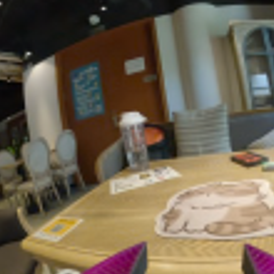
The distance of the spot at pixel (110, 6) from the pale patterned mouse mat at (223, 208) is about 327 cm.
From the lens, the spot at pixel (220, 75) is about 274 cm away.
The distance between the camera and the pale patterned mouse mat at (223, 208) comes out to 37 cm.
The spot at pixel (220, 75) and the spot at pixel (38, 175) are 281 cm apart.
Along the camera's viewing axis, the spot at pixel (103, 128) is 363 cm out.
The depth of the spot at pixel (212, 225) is 32 cm.
